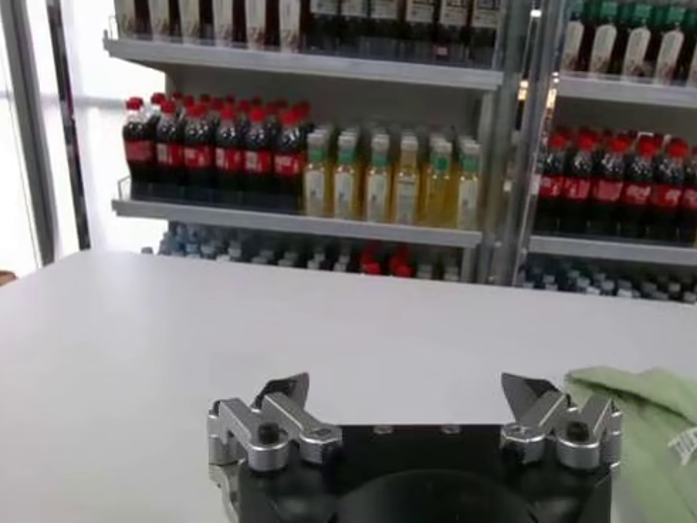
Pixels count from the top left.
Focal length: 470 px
> how far away is the small white label at x=690, y=445 from the camera in this shot
Report lengths in m.
~0.32 metres
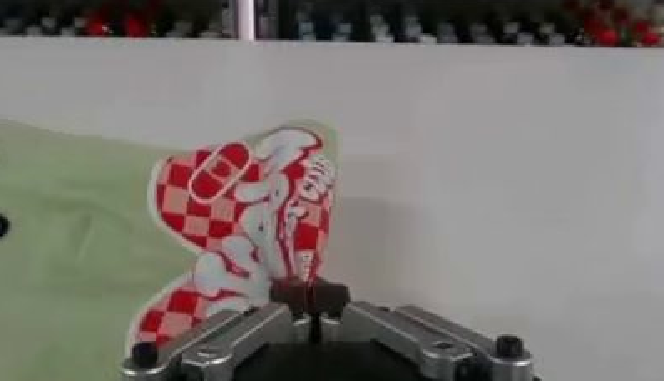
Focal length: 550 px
> how far away is pixel x=413, y=45 from the camera in this shot
Report lengths in m.
~0.49 metres
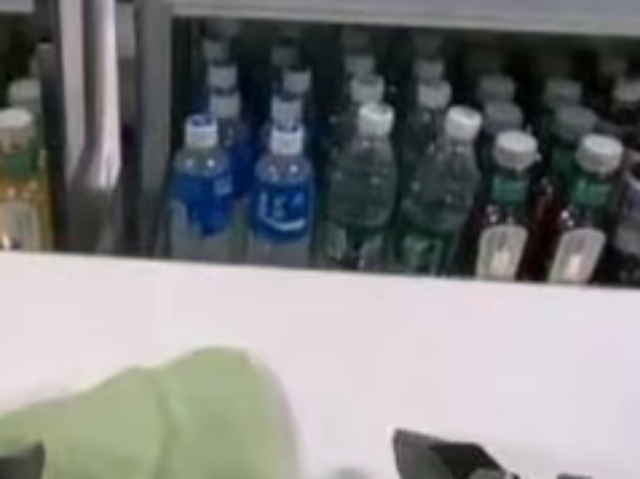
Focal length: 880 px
> how far away is pixel x=627, y=271 from the camera in this shot
Report lengths in m.
~0.93 metres
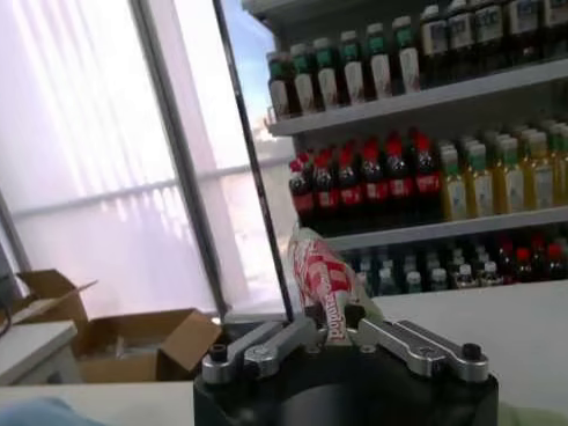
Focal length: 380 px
> how far away is pixel x=271, y=88 from the camera in this shot
Report lengths in m.
~1.10 metres
